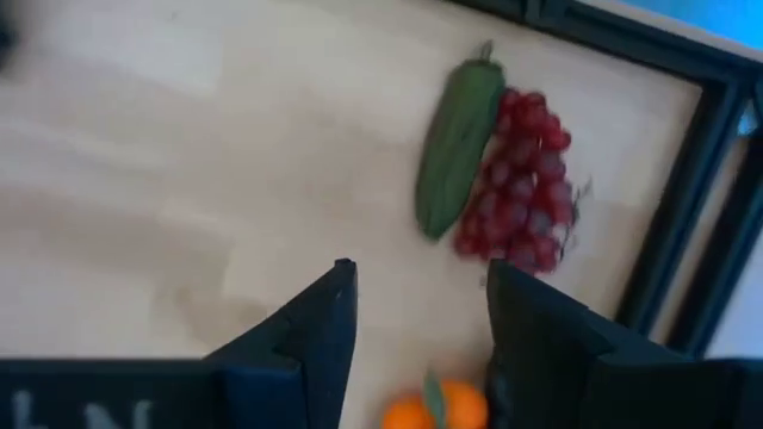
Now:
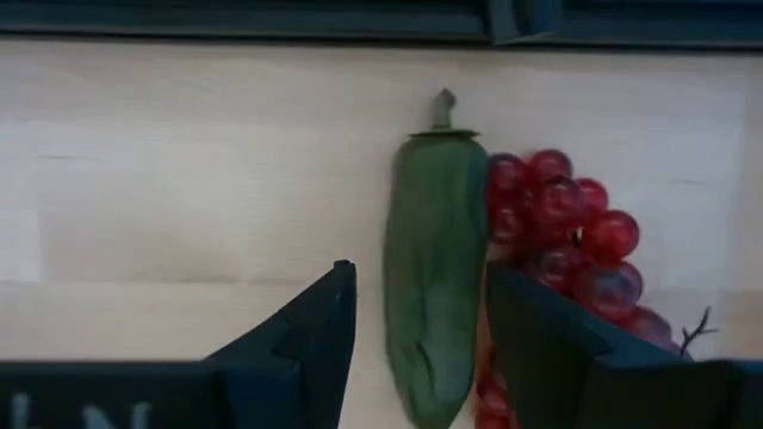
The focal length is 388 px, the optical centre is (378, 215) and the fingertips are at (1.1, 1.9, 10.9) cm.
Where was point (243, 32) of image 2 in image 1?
out of view
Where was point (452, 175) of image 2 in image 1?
[484, 88]
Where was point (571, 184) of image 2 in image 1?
[544, 109]
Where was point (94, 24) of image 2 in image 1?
out of view
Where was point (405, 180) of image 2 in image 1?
[458, 85]
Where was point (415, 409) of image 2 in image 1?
[428, 219]
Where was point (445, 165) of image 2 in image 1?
[484, 80]
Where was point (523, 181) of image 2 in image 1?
[519, 103]
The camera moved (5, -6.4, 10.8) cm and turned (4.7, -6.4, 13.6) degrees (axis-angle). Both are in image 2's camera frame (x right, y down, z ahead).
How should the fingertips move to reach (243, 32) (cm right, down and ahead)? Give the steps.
Same point in image 1: out of view, so can't triangulate
Depth ≈ 14.5 cm
Right of the camera = (x − centre x) × depth ÷ focal length = (243 − 378) × 14.5 ÷ 388 = -5.0 cm
Down from the camera = (y − centre y) × depth ÷ focal length = (32 − 215) × 14.5 ÷ 388 = -6.8 cm
Offset = (right, down, depth) − fingertips = (-5.0, -6.8, 14.5) − (1.1, 1.9, 10.9) = (-6.1, -8.7, 3.6) cm
Would the fingertips close on that exact spot? no
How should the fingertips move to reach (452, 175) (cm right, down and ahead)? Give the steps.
Same point in image 1: (484, 88)
Lens distortion: small
Corrected for the turn = (484, 88) rotated by (-4.7, 6.4, -13.6) degrees = (498, 92)
Shift in y = 92 − 175 = -83 px
Pixels from centre = 92 − 215 = -123 px
Depth = (focal length × move down − pixels from centre × move ahead) ÷ shift = (388 × (-6.4) − (-123) × 10.8) ÷ (-83) = (-2483.2 − (-1328.4)) ÷ (-83) = -1154.8 ÷ (-83) = 13.9 cm
Right of the camera = (x − centre x) × depth ÷ focal length = (452 − 378) × 13.9 ÷ 388 = 2.7 cm
Down from the camera = (y − centre y) × depth ÷ focal length = (175 − 215) × 13.9 ÷ 388 = -1.4 cm
Offset = (right, down, depth) − fingertips = (2.7, -1.4, 13.9) − (1.1, 1.9, 10.9) = (1.6, -3.3, 3.0) cm
Would the fingertips close on that exact spot? no
